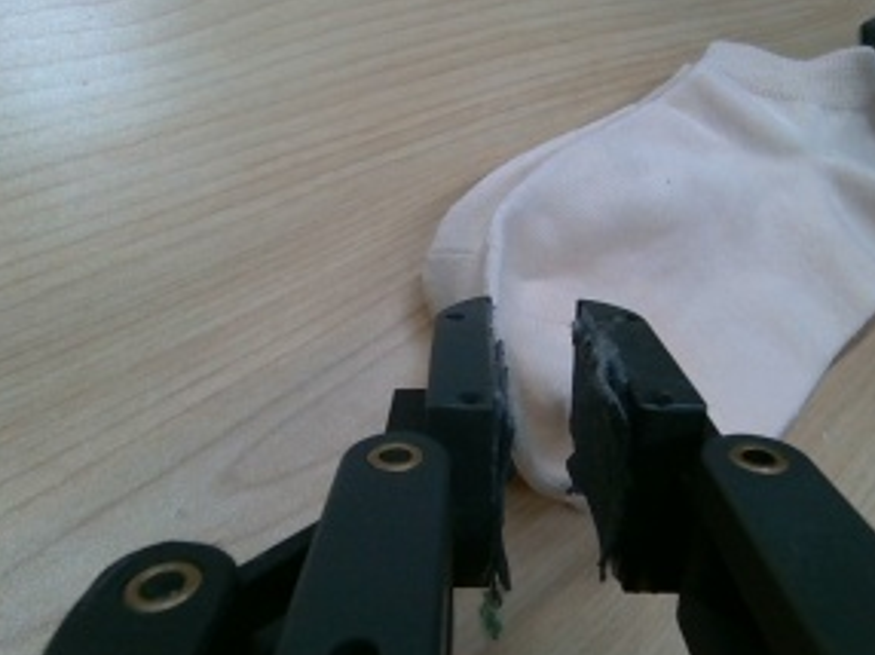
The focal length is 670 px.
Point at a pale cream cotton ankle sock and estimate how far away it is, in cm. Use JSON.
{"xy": [741, 212], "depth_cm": 17.7}
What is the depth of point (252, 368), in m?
0.124
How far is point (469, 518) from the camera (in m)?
0.075
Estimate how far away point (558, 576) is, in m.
0.120
